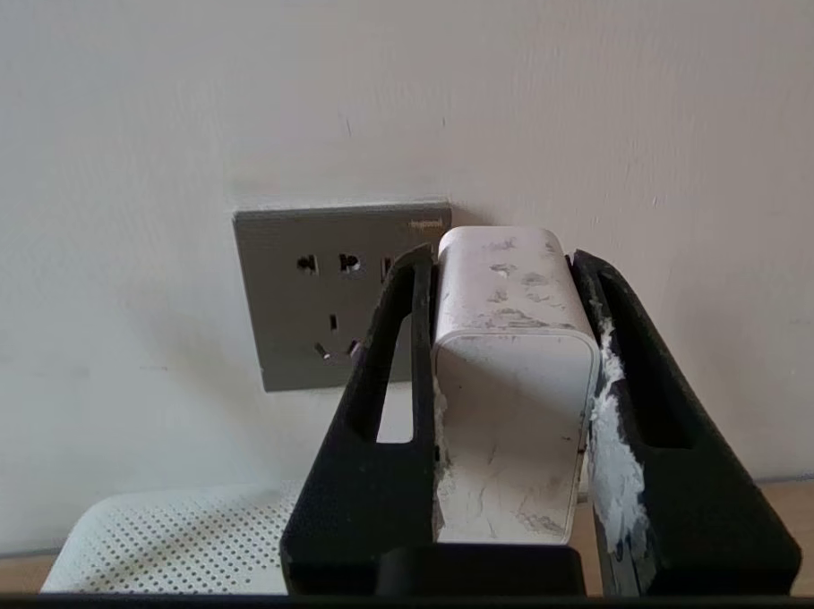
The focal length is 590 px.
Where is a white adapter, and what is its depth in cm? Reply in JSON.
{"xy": [510, 359], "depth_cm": 9.3}
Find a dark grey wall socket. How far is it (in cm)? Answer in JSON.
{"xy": [310, 295], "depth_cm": 24.6}
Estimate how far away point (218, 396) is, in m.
0.273
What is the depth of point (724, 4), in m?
0.218
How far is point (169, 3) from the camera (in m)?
0.198
